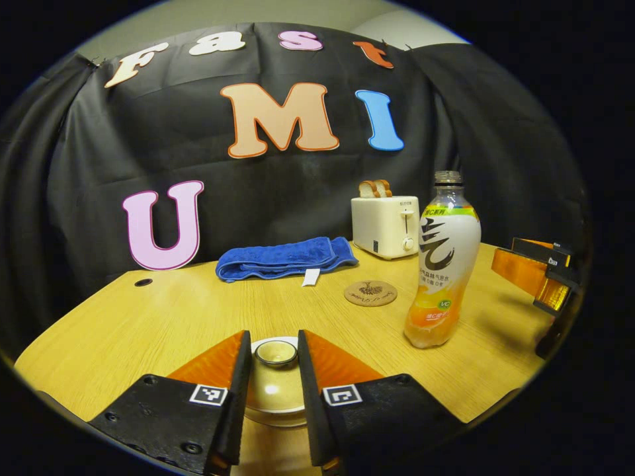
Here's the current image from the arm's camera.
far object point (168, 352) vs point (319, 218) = point (319, 218)
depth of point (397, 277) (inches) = 16
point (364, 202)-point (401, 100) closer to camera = point (364, 202)
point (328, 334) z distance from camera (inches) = 9
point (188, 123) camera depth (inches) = 18
